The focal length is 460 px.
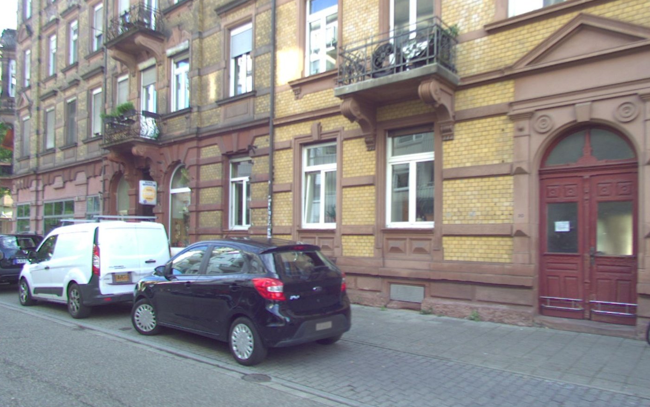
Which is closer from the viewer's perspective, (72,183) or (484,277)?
(484,277)

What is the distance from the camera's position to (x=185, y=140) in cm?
1438

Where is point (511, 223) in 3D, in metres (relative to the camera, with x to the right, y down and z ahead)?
(3.30, 0.35, 8.25)

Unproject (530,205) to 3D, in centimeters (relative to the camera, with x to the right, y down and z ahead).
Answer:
(354, 4, 803)

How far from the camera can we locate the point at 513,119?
27.4ft

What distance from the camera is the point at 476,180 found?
8.71 metres

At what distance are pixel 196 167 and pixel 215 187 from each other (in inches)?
42.4

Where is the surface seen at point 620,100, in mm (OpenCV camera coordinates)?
(4587, -1552, 7297)

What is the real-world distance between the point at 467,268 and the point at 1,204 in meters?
47.5

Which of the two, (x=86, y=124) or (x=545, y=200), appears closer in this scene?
(x=545, y=200)

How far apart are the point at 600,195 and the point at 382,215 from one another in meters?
4.07

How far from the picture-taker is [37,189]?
22715 mm

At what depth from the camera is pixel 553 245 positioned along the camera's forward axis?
26.7 ft

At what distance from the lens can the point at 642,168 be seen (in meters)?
7.08

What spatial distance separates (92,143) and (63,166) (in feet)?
9.81

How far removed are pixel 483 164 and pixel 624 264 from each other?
278cm

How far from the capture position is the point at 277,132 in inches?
482

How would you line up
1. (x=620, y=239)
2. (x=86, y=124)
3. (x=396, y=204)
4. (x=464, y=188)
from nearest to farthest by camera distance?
1. (x=620, y=239)
2. (x=464, y=188)
3. (x=396, y=204)
4. (x=86, y=124)

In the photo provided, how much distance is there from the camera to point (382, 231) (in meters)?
9.94

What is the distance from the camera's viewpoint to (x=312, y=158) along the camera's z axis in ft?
40.0

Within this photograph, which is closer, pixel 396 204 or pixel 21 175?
pixel 396 204

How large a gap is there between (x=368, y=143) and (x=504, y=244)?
3.58 m

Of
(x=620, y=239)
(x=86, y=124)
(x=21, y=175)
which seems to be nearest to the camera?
(x=620, y=239)
